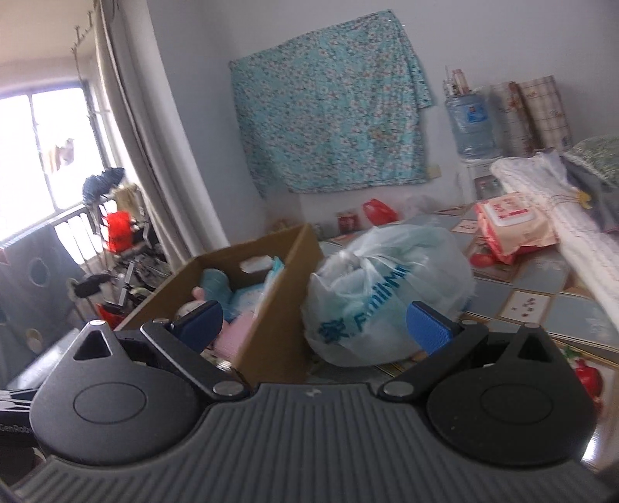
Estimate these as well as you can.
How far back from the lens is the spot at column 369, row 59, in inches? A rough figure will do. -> 62 inches
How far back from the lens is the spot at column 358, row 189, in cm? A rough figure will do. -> 192 centimetres
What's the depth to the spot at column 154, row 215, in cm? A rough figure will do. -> 159 centimetres
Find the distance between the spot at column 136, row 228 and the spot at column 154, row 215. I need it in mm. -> 498 millimetres
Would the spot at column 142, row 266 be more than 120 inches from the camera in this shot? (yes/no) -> no
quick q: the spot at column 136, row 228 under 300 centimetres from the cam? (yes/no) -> yes
